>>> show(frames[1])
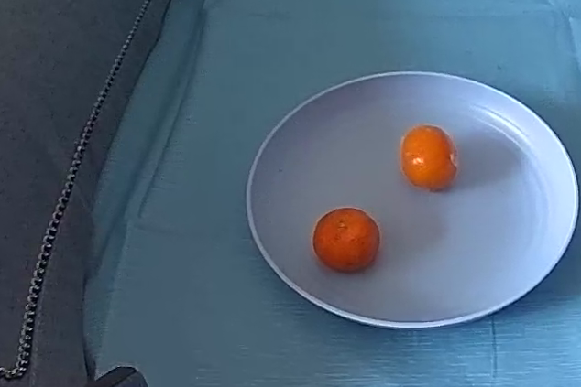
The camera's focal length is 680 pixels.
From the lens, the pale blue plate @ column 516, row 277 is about three hundred seventy-nine millimetres away.
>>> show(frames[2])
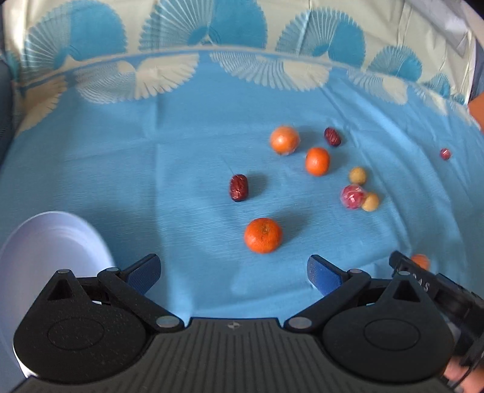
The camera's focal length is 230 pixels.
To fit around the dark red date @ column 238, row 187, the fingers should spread twenty millimetres.
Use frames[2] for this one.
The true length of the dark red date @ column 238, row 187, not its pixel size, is thirty millimetres.
